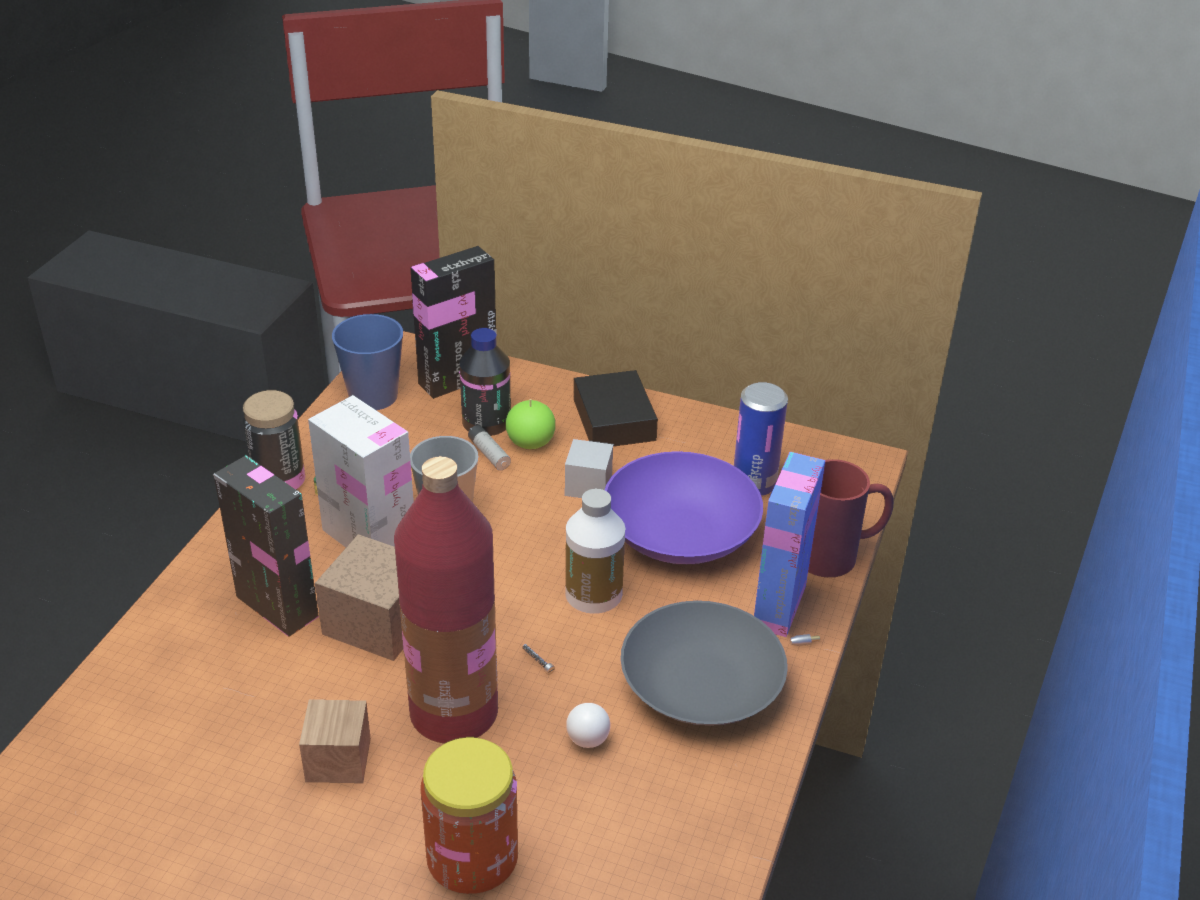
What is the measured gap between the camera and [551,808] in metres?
1.341

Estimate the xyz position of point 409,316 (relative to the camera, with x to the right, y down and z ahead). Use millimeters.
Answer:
(-456, -319, 3447)

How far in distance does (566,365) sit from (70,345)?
141.7cm

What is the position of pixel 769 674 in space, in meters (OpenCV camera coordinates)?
(0.171, 0.226, 1.453)

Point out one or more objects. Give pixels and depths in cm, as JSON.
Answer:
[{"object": "jar", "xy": [470, 815], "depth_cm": 119.7}, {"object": "box", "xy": [360, 472], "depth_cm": 150.4}]

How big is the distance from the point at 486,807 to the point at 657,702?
11.05 inches

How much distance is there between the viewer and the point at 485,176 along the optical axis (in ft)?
6.587

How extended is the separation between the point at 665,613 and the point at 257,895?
49.1 centimetres

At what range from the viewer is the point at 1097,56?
3.903 meters

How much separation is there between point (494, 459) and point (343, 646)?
0.324 metres

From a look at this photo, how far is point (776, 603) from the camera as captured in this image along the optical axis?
149.4 centimetres

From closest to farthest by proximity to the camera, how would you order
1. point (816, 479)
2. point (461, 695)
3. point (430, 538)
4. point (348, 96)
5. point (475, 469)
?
point (430, 538)
point (461, 695)
point (816, 479)
point (475, 469)
point (348, 96)

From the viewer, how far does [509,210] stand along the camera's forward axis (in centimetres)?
202.7

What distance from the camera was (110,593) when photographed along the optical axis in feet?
8.846

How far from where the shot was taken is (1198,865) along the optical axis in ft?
7.482

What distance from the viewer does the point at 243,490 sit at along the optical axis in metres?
1.419

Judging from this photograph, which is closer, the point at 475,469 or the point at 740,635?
the point at 740,635

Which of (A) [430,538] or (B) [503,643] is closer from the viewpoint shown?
(A) [430,538]
